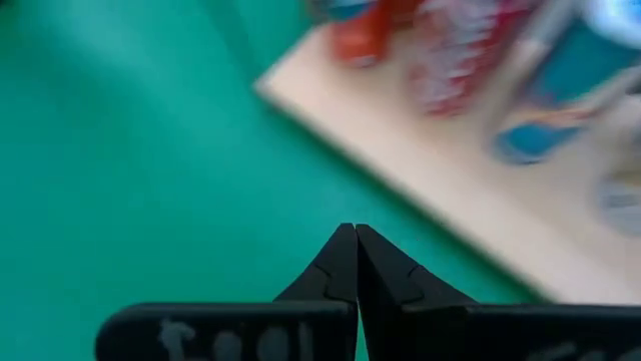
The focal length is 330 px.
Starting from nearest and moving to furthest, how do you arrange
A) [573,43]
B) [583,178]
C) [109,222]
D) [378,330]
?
[378,330], [573,43], [583,178], [109,222]

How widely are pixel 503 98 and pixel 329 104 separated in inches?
5.98

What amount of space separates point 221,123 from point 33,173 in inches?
8.72

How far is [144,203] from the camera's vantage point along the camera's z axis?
0.337 m

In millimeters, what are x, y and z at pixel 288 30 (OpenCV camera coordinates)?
(-43, -184, 398)

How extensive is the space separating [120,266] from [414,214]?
28.7cm

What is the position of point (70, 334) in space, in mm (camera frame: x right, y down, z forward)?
(-234, 140, 298)

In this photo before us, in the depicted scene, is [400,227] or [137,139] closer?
[400,227]

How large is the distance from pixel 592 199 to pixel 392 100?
0.565 ft

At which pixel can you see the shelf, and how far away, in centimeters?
(450, 191), 26.0 centimeters

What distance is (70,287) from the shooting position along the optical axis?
31.4 centimetres

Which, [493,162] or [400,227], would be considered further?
[400,227]

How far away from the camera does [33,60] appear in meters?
0.424

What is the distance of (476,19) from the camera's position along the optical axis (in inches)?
7.28

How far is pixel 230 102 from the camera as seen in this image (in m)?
0.370

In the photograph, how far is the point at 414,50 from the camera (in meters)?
0.309

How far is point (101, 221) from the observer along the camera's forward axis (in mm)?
335

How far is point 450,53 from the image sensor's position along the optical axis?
0.214 m
